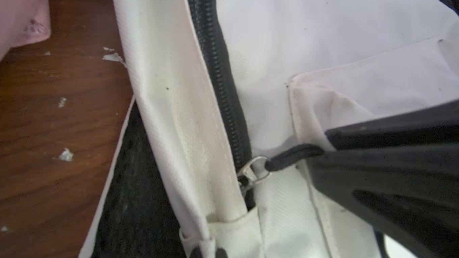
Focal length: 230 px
The along-axis distance from the fingertips to the black zip track at x=224, y=83 works out to 0.043 meters.
In the wrist camera image, the vertical offset of the black zip track at x=224, y=83 from the gripper's pointing line is 0.049 meters up.
Measured left/right from the fingertips, the black zip track at x=224, y=83 sits 0.010 meters right.
